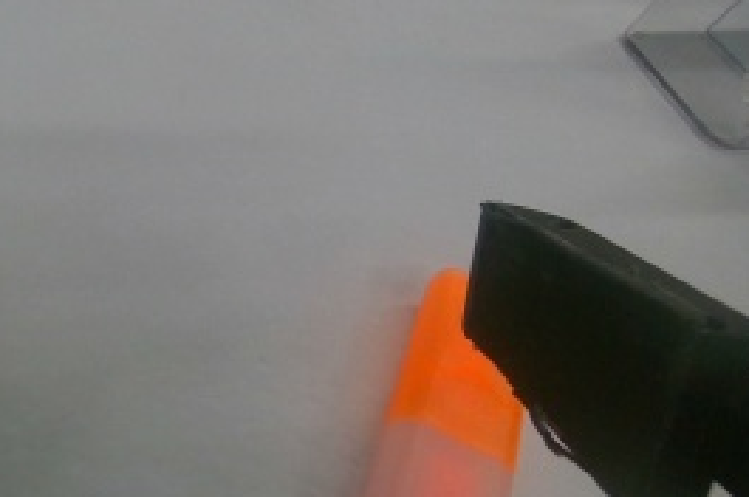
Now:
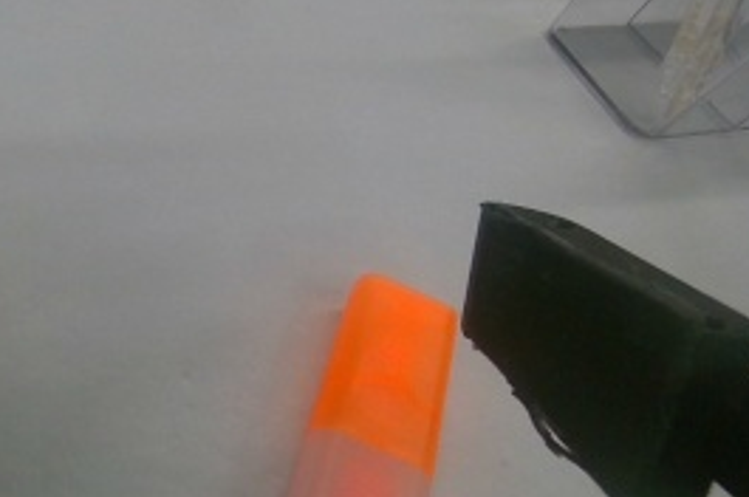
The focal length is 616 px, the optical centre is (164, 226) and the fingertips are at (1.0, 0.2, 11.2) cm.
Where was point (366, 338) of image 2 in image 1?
[447, 332]
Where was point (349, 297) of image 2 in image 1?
[425, 292]
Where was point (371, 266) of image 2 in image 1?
[447, 262]
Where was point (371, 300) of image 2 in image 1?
[450, 295]
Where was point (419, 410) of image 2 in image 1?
[501, 403]
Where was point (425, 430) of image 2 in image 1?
[507, 422]
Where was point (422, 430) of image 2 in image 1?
[504, 422]
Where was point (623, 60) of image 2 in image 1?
[702, 68]
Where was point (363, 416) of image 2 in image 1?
[445, 407]
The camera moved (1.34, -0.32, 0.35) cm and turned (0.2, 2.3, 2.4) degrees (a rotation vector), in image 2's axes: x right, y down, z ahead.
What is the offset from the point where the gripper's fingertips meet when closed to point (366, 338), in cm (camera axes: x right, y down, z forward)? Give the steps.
Match in image 1: (447, 332)
Lens distortion: small
Without the rotation = (447, 332) rotated by (-0.2, -2.3, -2.4) degrees = (422, 321)
Disparity in x = 422 - 366 = 56 px
Pixels from centre = 422 - 164 = 258 px
Depth = (focal length * move right - pixels from centre * move ahead) / disparity = (616 * 1.34 - 258 * 0.35) / 56 = (825.44 - 90.3) / 56 = 735.14 / 56 = 13.1 cm
Right of the camera = (x - centre x) * depth / focal length = (366 - 164) * 13.1 / 616 = 4.3 cm
Down from the camera = (y - centre y) * depth / focal length = (338 - 226) * 13.1 / 616 = 2.4 cm
Offset = (right, down, depth) - fingertips = (4.3, 2.4, 13.1) - (1.0, 0.2, 11.2) = (3.3, 2.2, 1.9) cm
Between the fingers? no
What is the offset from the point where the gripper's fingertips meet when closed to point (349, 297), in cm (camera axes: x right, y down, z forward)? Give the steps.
Match in image 1: (425, 292)
Lens distortion: small
Without the rotation = (425, 292) rotated by (-0.2, -2.3, -2.4) degrees = (399, 283)
Disparity in x = 399 - 349 = 50 px
Pixels from centre = 399 - 164 = 235 px
Depth = (focal length * move right - pixels from centre * move ahead) / disparity = (616 * 1.34 - 235 * 0.35) / 50 = (825.44 - 82.25) / 50 = 743.19 / 50 = 14.9 cm
Right of the camera = (x - centre x) * depth / focal length = (349 - 164) * 14.9 / 616 = 4.5 cm
Down from the camera = (y - centre y) * depth / focal length = (297 - 226) * 14.9 / 616 = 1.7 cm
Offset = (right, down, depth) - fingertips = (4.5, 1.7, 14.9) - (1.0, 0.2, 11.2) = (3.5, 1.5, 3.7) cm
Between the fingers? no
